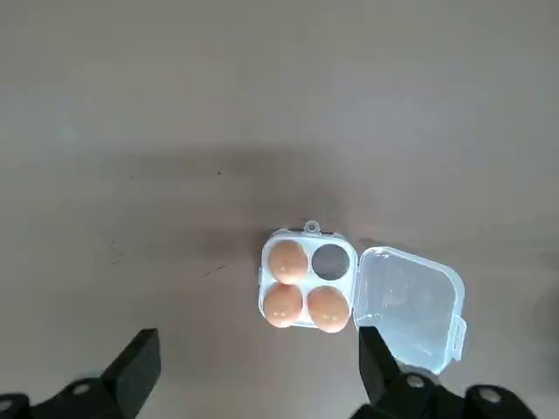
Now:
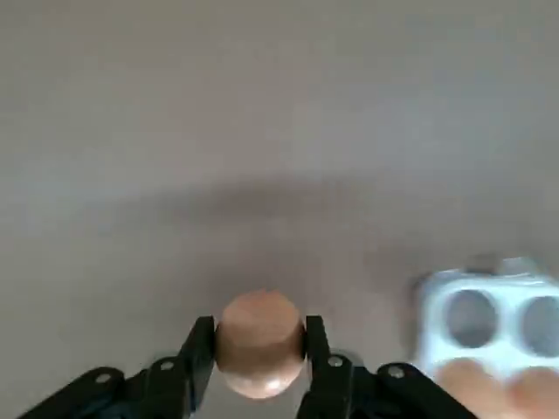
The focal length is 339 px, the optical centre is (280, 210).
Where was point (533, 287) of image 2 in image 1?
[323, 239]
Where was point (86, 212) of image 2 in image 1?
[38, 151]
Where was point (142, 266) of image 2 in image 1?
[79, 197]
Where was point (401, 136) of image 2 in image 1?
[266, 133]
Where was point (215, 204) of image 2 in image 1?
[137, 160]
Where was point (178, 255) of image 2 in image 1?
[107, 192]
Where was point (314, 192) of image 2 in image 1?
[206, 162]
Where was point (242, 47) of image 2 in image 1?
[167, 51]
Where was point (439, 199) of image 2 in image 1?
[285, 178]
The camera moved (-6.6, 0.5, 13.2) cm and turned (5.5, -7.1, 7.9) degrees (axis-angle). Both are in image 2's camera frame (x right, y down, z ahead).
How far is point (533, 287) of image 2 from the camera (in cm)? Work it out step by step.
In image 1: (323, 239)
Lens distortion: small
With the camera's turn undone = (323, 239) rotated by (-5.5, 7.1, -7.9) degrees = (373, 264)
Disparity in x = 373 − 533 = -160 px
Pixels from centre = 373 − 280 = 93 px
Depth = (focal length × move right − pixels from centre × move ahead) ÷ disparity = (339 × (-6.6) − 93 × 13.2) ÷ (-160) = (-2237.4 − 1227.6) ÷ (-160) = -3465 ÷ (-160) = 21.7 cm
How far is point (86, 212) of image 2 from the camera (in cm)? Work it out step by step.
In image 1: (38, 151)
Lens distortion: small
With the camera's turn undone = (38, 151) rotated by (-5.5, 7.1, -7.9) degrees = (95, 215)
Disparity in x = 95 − 86 = 9 px, too small to triangulate
Estimated depth ≈ 29.8 cm
